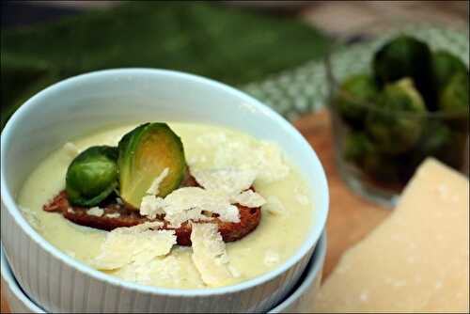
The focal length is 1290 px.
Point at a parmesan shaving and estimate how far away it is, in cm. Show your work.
Position in the image: (206, 197)
Edges: (140, 212), (252, 183)
Apparent size = sqrt((252 - 140)**2 + (212 - 183)**2) = 116 px
Physical size ~ 4.6 cm
Distance from the camera = focal length * physical size / apparent size = 1290 * 4.6 / 116 = 51.2 cm
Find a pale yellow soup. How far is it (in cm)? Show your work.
Position in the image: (198, 154)
Edges: (18, 199), (311, 211)
Apparent size = sqrt((311 - 18)**2 + (211 - 199)**2) = 293 px
Physical size ~ 11.7 cm
Distance from the camera = focal length * physical size / apparent size = 1290 * 11.7 / 293 = 51.5 cm
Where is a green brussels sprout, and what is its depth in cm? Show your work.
Position in the image: (149, 162)
Edges: (128, 204), (167, 125)
Apparent size = sqrt((167 - 128)**2 + (204 - 125)**2) = 88 px
Physical size ~ 3.4 cm
Distance from the camera = focal length * physical size / apparent size = 1290 * 3.4 / 88 = 49.8 cm
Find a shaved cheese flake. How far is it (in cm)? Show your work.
Position in the image: (189, 206)
Edges: (141, 205), (237, 208)
Apparent size = sqrt((237 - 141)**2 + (208 - 205)**2) = 96 px
Physical size ~ 3.7 cm
Distance from the camera = focal length * physical size / apparent size = 1290 * 3.7 / 96 = 49.7 cm
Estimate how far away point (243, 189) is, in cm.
52.3
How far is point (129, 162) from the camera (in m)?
0.499
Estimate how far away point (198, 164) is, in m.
0.546
